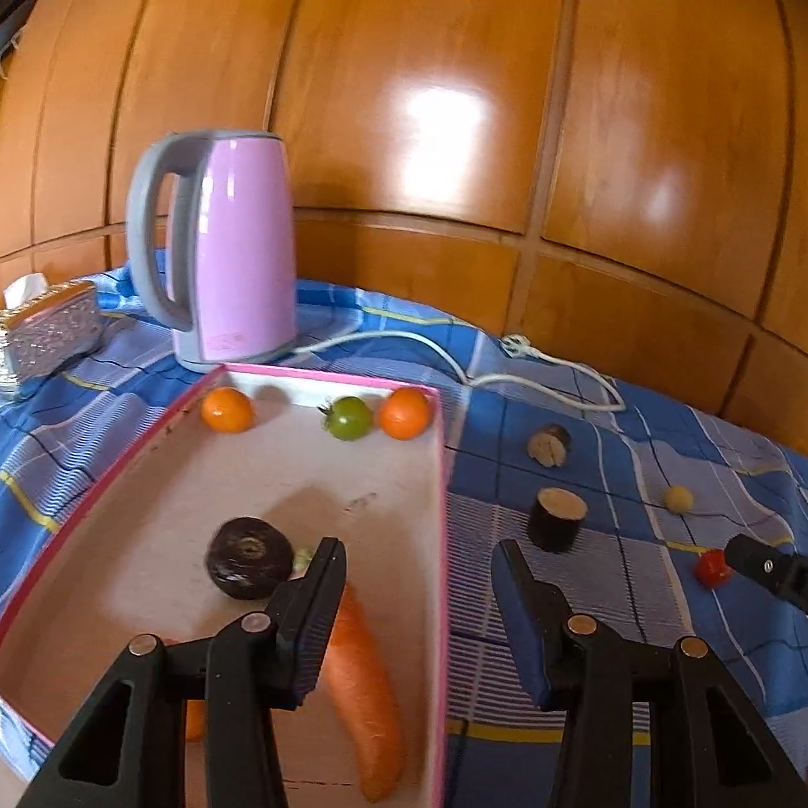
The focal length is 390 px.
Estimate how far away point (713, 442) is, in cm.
40.2
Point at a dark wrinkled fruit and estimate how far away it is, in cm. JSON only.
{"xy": [248, 559], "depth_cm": 15.6}
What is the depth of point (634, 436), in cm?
37.1
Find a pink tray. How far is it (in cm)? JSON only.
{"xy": [120, 571], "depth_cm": 15.1}
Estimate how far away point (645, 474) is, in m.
0.32
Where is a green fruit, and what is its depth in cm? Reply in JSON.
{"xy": [347, 418], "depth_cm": 26.3}
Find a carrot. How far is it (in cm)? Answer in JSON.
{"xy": [354, 678], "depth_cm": 11.9}
